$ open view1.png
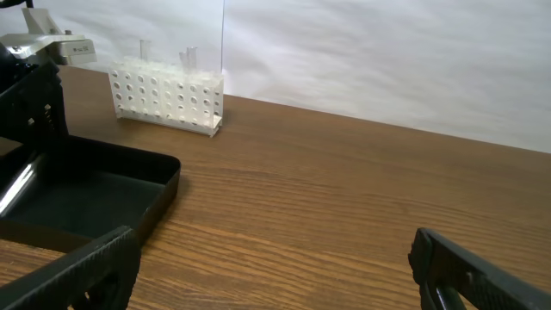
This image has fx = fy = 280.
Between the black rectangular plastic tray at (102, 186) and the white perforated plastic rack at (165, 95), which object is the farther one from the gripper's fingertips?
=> the white perforated plastic rack
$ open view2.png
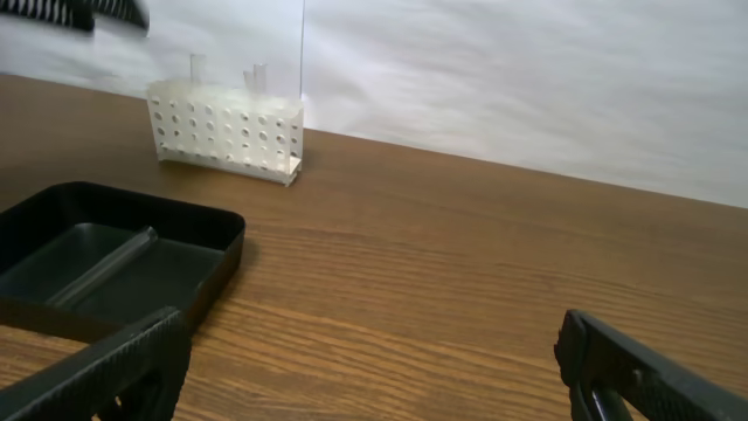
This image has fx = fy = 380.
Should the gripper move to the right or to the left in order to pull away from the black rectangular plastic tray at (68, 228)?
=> right
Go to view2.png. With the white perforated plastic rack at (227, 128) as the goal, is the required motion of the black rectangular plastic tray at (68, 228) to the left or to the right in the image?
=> right
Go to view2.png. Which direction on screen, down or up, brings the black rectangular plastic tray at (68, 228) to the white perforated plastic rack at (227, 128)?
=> up
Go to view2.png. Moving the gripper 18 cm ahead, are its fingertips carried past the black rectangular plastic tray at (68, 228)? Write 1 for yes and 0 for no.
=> 0
